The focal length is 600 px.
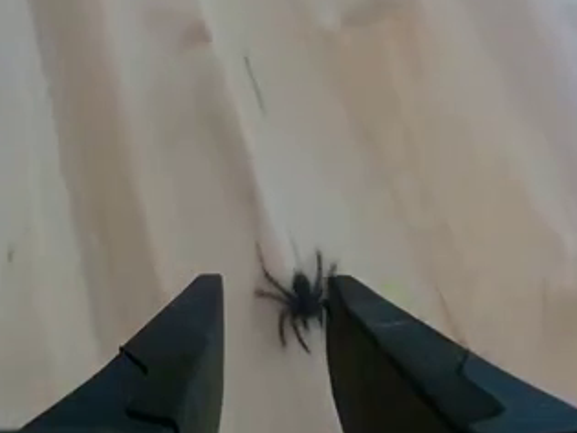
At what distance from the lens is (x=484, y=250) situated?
0.678 ft

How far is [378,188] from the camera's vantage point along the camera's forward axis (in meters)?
0.220

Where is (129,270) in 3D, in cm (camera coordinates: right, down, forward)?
(-5.8, 1.9, 21.1)

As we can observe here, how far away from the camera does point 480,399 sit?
67 millimetres

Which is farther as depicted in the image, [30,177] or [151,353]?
[30,177]

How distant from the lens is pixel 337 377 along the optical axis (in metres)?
0.100

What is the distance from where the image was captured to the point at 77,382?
0.195 m

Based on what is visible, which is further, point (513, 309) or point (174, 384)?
point (513, 309)

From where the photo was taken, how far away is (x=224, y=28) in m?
0.259

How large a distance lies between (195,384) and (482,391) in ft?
0.106

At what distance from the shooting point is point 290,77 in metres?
0.244

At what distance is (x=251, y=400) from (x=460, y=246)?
8.7cm

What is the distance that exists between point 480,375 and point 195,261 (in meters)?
0.150

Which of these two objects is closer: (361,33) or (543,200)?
(543,200)

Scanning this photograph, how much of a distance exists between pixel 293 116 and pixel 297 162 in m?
0.021

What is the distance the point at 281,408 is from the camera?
7.40 inches

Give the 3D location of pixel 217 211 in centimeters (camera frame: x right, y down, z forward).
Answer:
(-2.7, -0.2, 22.0)
